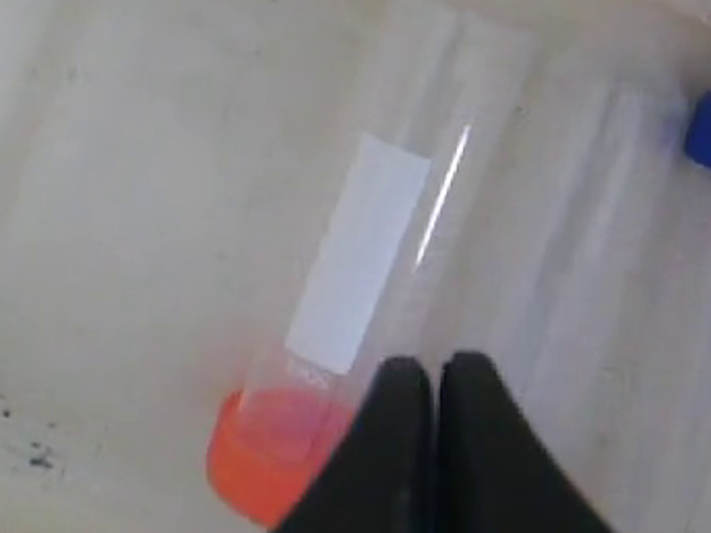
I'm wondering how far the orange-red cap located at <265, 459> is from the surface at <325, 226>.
4.7 centimeters
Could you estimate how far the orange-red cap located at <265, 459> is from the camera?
19.9 centimeters
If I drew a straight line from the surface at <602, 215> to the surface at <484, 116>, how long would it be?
3.3 centimeters
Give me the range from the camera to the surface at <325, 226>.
21.2 centimeters
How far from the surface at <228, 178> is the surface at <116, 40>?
3.5 centimeters
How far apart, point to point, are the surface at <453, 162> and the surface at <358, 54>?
2.9 centimeters
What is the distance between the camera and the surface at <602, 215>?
21.0 centimeters
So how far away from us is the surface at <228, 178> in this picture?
20.9 centimeters
